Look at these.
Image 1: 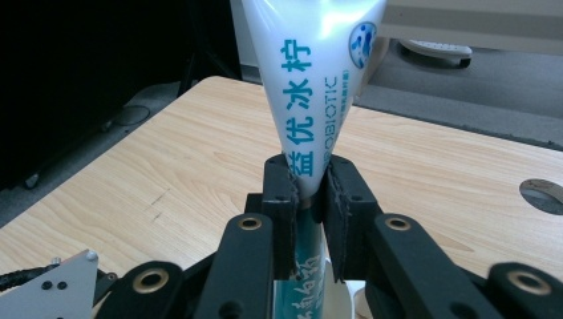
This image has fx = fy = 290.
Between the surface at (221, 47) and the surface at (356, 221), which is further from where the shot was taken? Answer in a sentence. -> Of the two, the surface at (356, 221) and the surface at (221, 47), the farther is the surface at (221, 47).
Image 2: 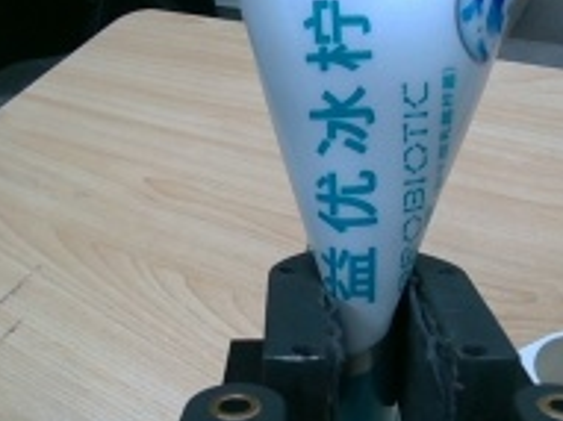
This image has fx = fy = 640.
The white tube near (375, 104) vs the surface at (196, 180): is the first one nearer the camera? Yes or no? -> yes
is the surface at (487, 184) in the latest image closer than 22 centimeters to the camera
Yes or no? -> no
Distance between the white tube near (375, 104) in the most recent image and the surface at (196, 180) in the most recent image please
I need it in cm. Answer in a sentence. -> The direct distance between the white tube near (375, 104) in the most recent image and the surface at (196, 180) in the most recent image works out to 31.1 centimeters.
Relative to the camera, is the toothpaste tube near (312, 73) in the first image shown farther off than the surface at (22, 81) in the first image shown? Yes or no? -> no
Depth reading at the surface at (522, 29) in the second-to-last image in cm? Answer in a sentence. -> The camera is separated from the surface at (522, 29) in the second-to-last image by 101.5 centimeters.
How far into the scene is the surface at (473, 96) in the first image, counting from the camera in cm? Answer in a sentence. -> The distance between the lens and the surface at (473, 96) in the first image is 138.4 centimeters.
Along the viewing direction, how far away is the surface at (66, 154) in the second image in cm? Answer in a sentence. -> By my estimate, the surface at (66, 154) in the second image is 42.0 centimeters from the camera.
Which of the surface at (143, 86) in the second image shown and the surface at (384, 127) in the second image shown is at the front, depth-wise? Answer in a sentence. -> The surface at (143, 86) in the second image shown and the surface at (384, 127) in the second image shown differ in depth, and the closer of them is the surface at (384, 127) in the second image shown.
